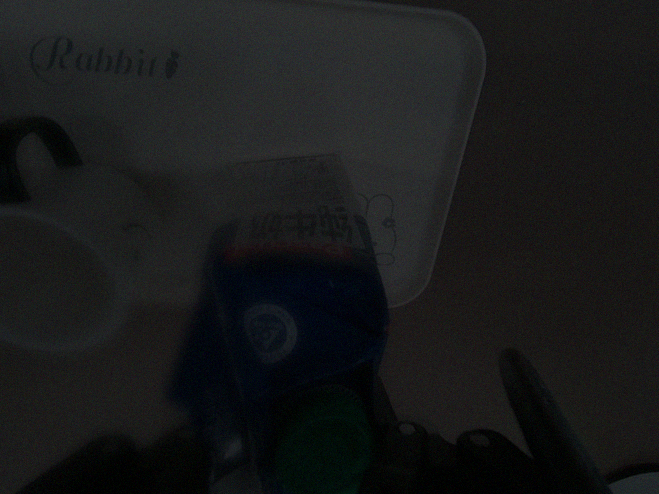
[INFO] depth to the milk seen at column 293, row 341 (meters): 0.114
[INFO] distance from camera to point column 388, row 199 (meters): 0.296
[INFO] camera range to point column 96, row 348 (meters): 0.359
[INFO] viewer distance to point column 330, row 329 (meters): 0.116
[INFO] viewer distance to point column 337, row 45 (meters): 0.240
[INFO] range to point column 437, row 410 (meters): 0.438
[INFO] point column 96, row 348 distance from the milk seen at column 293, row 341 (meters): 0.325
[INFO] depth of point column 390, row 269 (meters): 0.328
